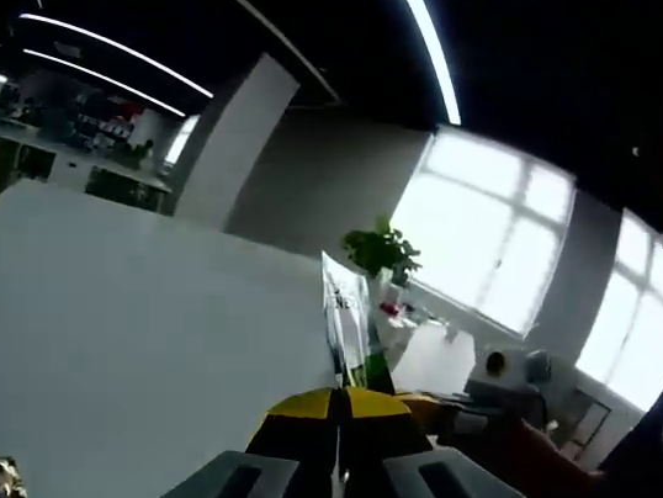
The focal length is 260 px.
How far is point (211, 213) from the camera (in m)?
2.738
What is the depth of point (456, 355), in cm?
87.9
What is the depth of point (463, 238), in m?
2.296
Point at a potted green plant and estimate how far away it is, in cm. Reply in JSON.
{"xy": [380, 248], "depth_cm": 108.7}
